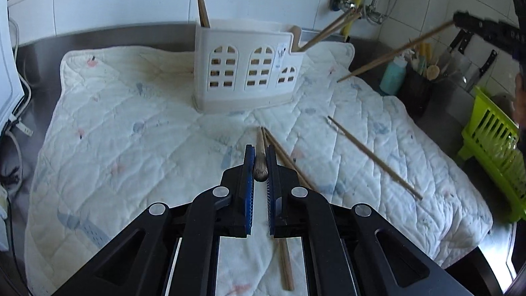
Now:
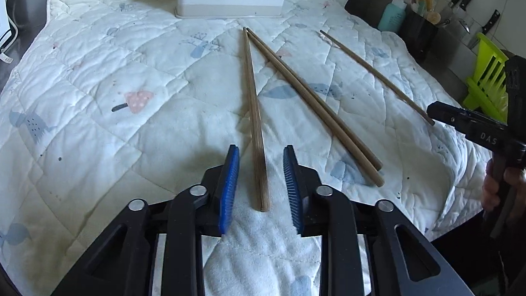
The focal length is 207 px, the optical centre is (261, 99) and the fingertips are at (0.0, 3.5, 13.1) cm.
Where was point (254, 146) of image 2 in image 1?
[281, 250]
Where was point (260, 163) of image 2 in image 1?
[287, 262]
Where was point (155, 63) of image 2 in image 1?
[192, 177]
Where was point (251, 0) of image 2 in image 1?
[266, 92]
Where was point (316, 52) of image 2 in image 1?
[324, 146]
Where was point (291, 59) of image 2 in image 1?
[304, 161]
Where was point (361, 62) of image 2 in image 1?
[363, 149]
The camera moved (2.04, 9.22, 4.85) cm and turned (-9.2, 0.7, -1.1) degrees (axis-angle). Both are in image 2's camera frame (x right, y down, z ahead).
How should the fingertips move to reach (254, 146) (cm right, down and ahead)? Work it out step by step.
Match in image 1: (281, 250)
Lens distortion: too large to triangulate
Estimated depth ≈ 14.2 cm
Right of the camera = (x − centre x) × depth ÷ focal length = (254 − 261) × 14.2 ÷ 207 = -0.5 cm
Down from the camera = (y − centre y) × depth ÷ focal length = (146 − 99) × 14.2 ÷ 207 = 3.2 cm
Offset = (right, down, depth) − fingertips = (-0.5, 3.2, 14.2) − (0.0, 3.5, 13.1) = (-0.5, -0.3, 1.1) cm
Would closing now pinch that exact spot? maybe
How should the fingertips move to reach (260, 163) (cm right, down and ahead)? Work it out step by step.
Match in image 1: (287, 262)
Lens distortion: too large to triangulate
Estimated depth ≈ 13.2 cm
Right of the camera ≈ 0.0 cm
Down from the camera ≈ 4.3 cm
Offset = (right, down, depth) − fingertips = (0.0, 4.3, 13.2) − (0.0, 3.5, 13.1) = (0.0, 0.8, 0.1) cm
Would closing now pinch that exact spot? yes
